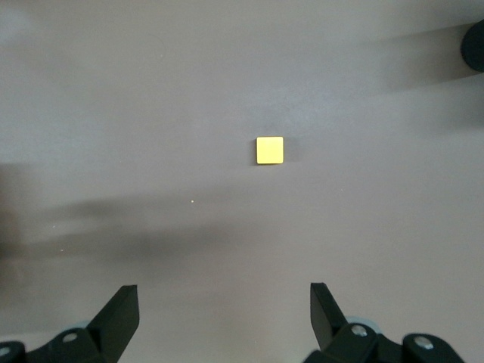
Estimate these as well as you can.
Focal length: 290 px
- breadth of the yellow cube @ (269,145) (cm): 5.0
